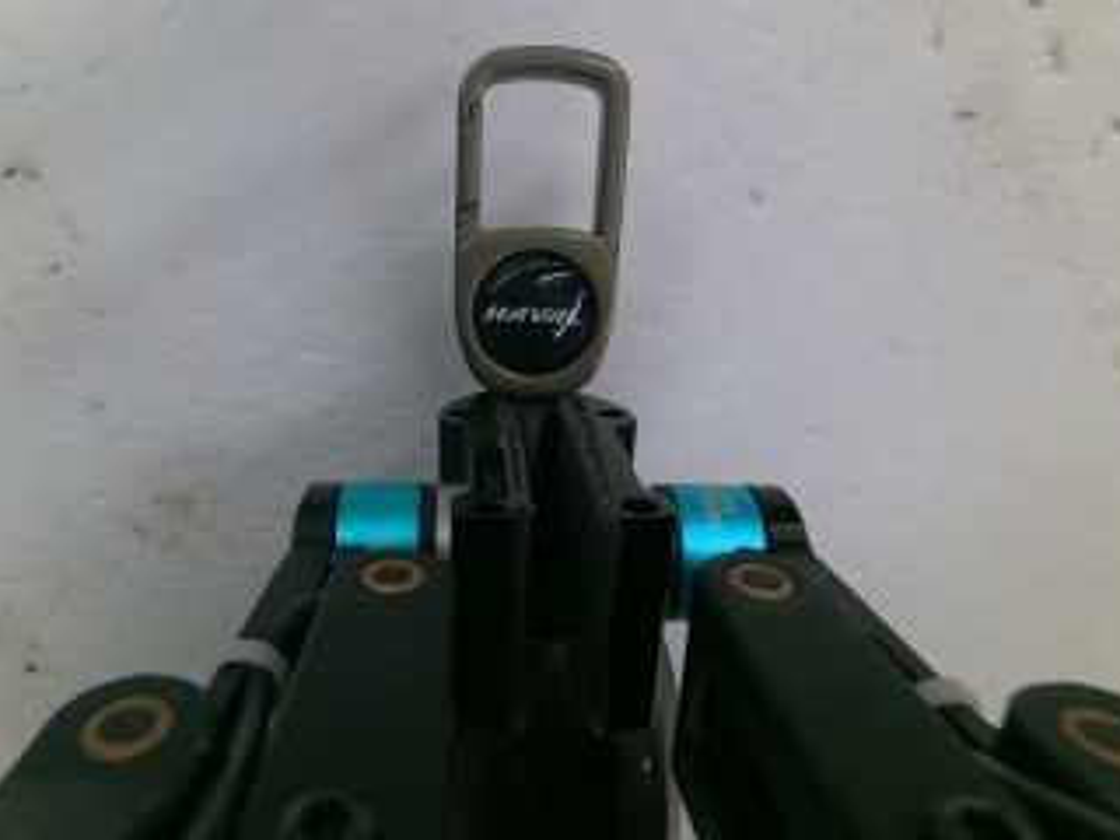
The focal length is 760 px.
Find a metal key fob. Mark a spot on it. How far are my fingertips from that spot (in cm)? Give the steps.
Where the fingertips would meet: pixel (520, 470), depth ≈ 11.4 cm
Metal key fob: pixel (533, 271), depth ≈ 8.1 cm
Forward = object depth − fingertip depth = 8.1 − 11.4 = -3.3 cm
Right of the fingertips ≈ -0.1 cm
Down from the fingertips ≈ -2.3 cm
Total distance = √(forward² + right² + down²) = √((-3.3)² + (-0.1)² + (-2.3)²) = 4.0 cm
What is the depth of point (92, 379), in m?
0.12
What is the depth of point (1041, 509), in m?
0.13
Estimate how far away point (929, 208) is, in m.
0.12
